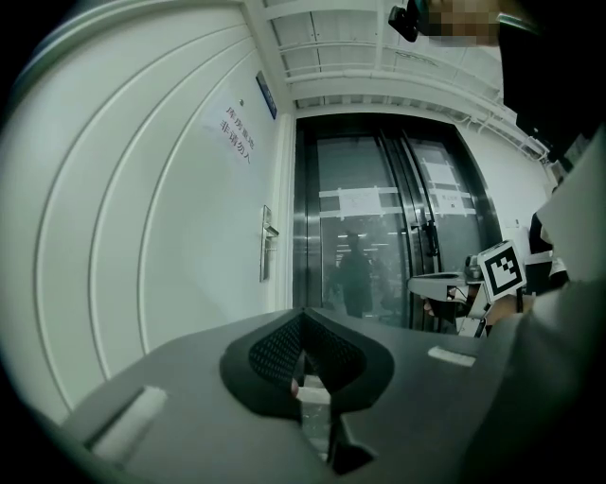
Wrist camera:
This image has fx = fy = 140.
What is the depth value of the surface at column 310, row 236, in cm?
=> From the lens, the surface at column 310, row 236 is about 107.1 centimeters away.
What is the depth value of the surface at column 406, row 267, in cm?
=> From the lens, the surface at column 406, row 267 is about 88.9 centimeters away.
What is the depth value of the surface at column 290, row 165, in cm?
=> From the lens, the surface at column 290, row 165 is about 85.0 centimeters away.
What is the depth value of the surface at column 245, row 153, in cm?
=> From the lens, the surface at column 245, row 153 is about 44.9 centimeters away.
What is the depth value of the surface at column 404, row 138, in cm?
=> From the lens, the surface at column 404, row 138 is about 97.8 centimeters away.
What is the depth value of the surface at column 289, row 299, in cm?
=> From the lens, the surface at column 289, row 299 is about 75.6 centimeters away.
